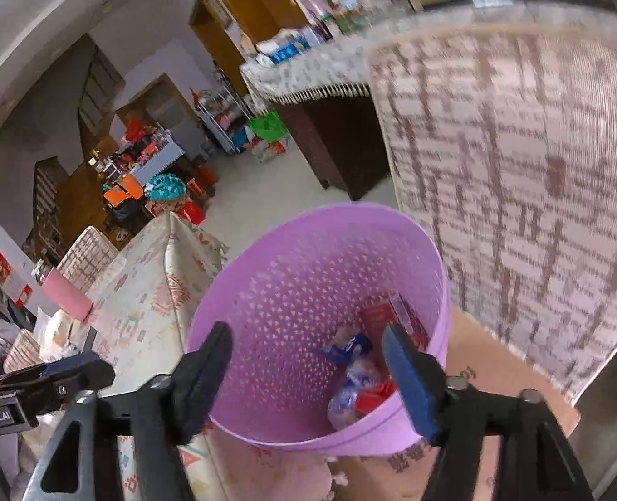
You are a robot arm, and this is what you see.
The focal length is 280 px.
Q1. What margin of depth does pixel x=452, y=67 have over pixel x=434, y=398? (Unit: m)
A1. Just about 0.147 metres.

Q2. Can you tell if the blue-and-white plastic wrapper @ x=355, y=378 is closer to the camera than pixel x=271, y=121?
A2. yes

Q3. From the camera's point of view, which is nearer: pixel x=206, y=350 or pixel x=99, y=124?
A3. That would be pixel x=206, y=350.

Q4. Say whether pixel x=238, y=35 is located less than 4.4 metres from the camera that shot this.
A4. yes

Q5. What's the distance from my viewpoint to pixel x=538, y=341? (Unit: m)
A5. 0.279 metres from the camera.

